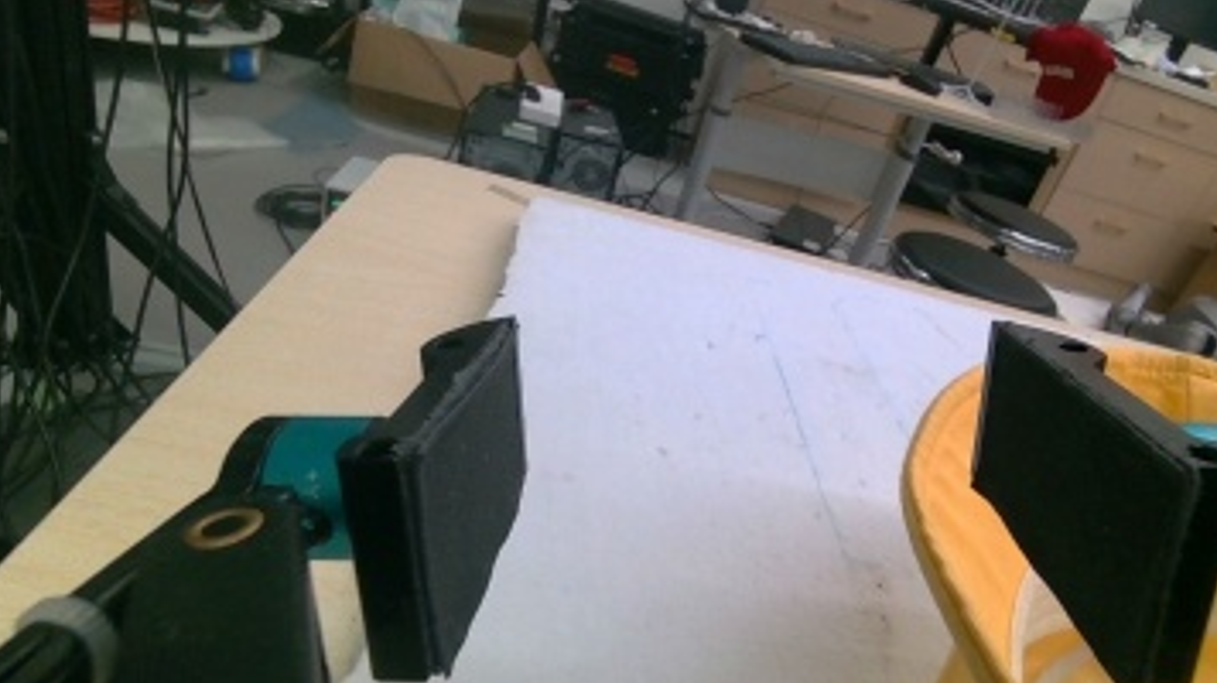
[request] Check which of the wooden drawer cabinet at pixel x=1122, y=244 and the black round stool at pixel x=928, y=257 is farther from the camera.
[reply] The wooden drawer cabinet is the farther one.
